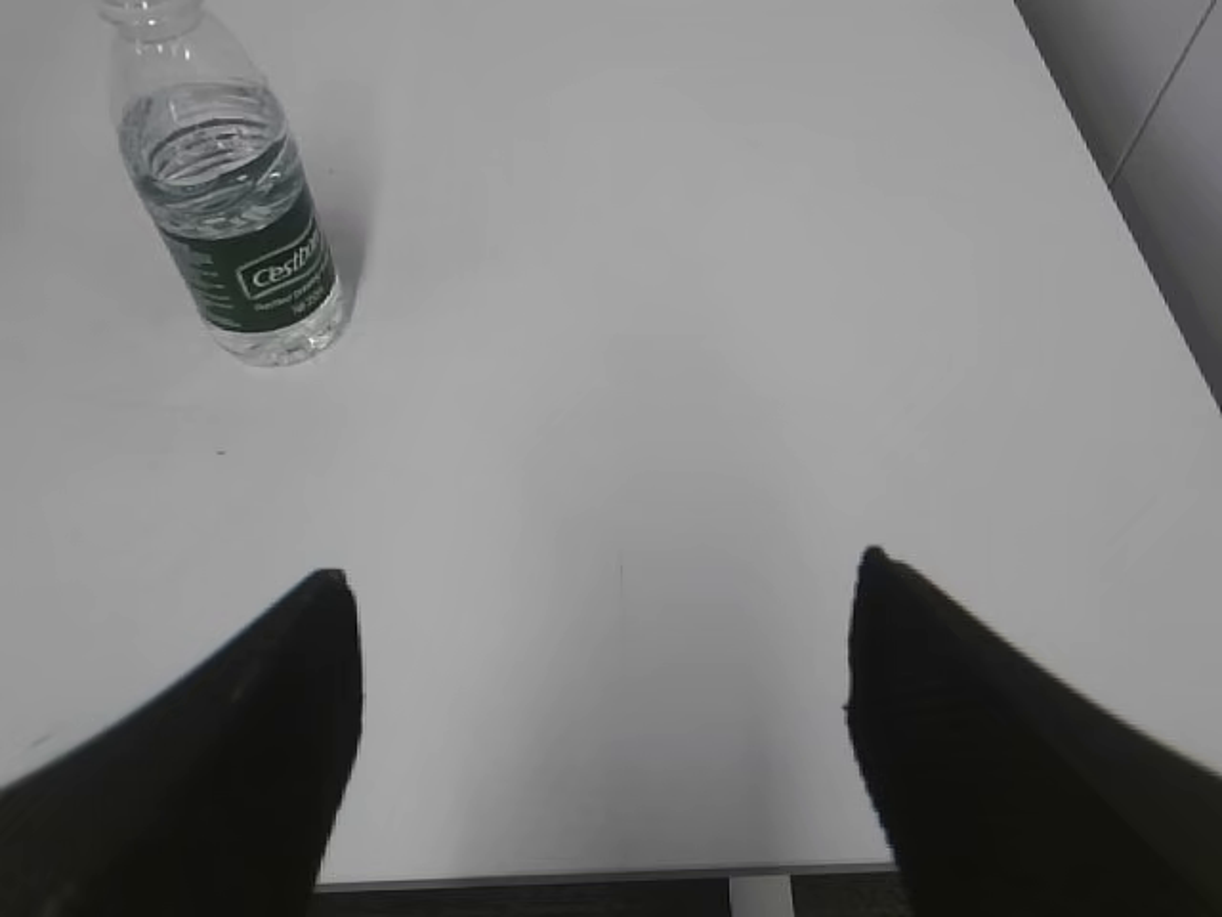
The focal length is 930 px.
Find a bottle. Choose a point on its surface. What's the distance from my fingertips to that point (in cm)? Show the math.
Where the fingertips would meet: pixel (606, 620), depth ≈ 12.1 cm
Bottle: pixel (205, 142), depth ≈ 32.5 cm
Ahead = object depth − fingertip depth = 32.5 − 12.1 = 20.4 cm
Right of the fingertips ≈ -14.0 cm
Down from the fingertips ≈ -12.2 cm
Total distance = √(ahead² + right² + down²) = √(20.4² + (-14.0)² + (-12.2)²) = 27.6 cm
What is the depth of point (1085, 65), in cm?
58.0
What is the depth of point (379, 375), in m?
0.41
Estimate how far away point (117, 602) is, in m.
0.35
